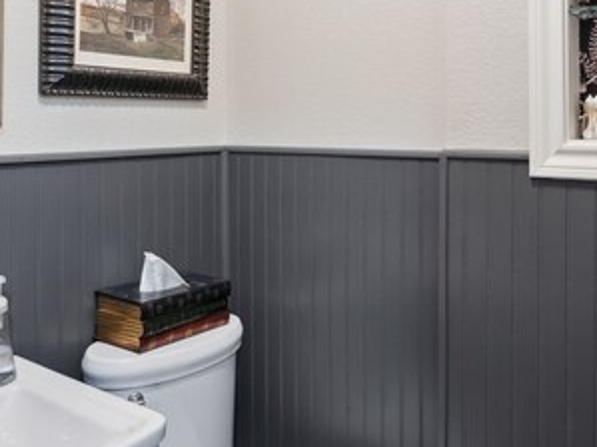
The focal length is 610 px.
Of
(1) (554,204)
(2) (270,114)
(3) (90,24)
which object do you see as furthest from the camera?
(2) (270,114)

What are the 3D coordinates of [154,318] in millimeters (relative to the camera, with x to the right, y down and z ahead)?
(-329, 212, 1492)

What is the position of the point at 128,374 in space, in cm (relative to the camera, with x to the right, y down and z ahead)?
(-37, 32, 143)

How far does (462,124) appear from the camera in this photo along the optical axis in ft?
4.36

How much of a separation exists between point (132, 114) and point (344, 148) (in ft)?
1.88

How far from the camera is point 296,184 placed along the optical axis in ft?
5.67

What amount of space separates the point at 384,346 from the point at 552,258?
53 cm

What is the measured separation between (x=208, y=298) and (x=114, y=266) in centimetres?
25

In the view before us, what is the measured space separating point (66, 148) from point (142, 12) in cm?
42

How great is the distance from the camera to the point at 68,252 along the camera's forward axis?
4.99 feet

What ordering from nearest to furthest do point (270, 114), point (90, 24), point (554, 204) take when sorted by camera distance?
point (554, 204) < point (90, 24) < point (270, 114)

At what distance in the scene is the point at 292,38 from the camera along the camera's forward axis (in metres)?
1.71

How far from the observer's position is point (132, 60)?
1595mm

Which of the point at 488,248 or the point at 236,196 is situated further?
the point at 236,196

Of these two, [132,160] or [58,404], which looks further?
[132,160]

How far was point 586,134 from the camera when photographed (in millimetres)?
1220

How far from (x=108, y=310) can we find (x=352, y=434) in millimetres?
713

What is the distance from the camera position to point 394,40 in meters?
1.51

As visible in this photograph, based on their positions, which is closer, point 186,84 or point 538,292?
point 538,292

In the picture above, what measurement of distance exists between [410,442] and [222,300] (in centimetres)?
59

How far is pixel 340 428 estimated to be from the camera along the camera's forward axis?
1.72 m

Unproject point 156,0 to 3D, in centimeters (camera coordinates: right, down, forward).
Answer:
(-38, -61, 162)

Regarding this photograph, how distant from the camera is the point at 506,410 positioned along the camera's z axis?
4.40 feet
